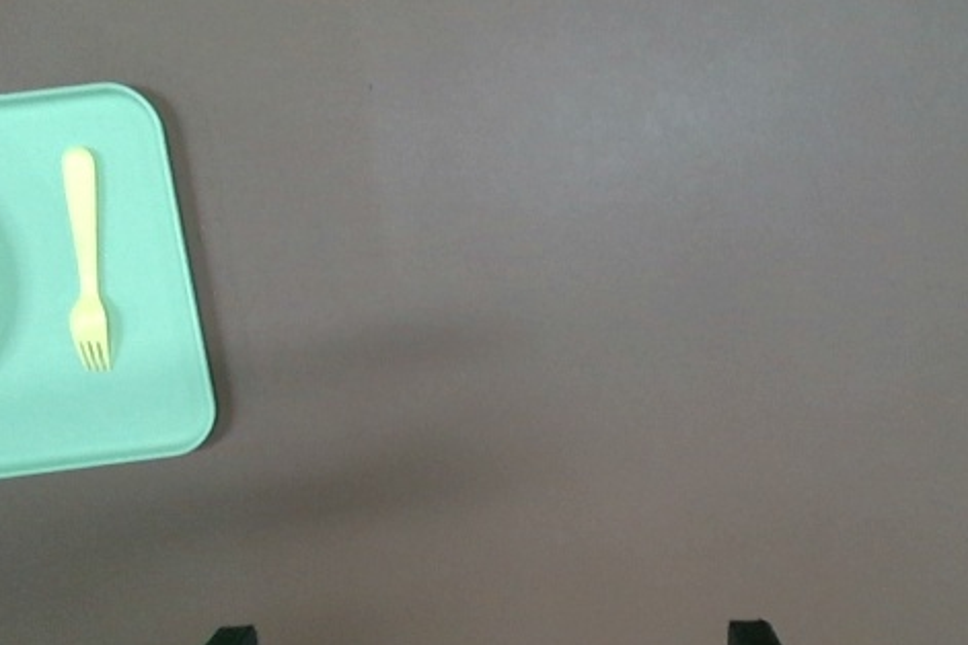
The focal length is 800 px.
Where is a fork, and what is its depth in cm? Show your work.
Pixel: (87, 319)
Edge pixels: (75, 149), (92, 370)
Size in the image = √((92 − 75)² + (370 − 149)²) = 222 px
True size ≈ 15.7 cm
Depth = focal length × true size / size in the image = 800 × 15.7 / 222 = 56.6 cm
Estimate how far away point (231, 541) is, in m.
0.60
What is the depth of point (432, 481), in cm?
60.5
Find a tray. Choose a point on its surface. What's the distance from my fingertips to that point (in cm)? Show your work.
Where the fingertips would meet: pixel (495, 633), depth ≈ 16.4 cm
Tray: pixel (15, 407), depth ≈ 57.7 cm
Forward = object depth − fingertip depth = 57.7 − 16.4 = 41.3 cm
Right of the fingertips ≈ -37.9 cm
Down from the fingertips ≈ -1.3 cm
Straight-line distance = √(forward² + right² + down²) = √(41.3² + (-37.9)² + (-1.3)²) = 56.1 cm
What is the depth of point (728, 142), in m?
0.57
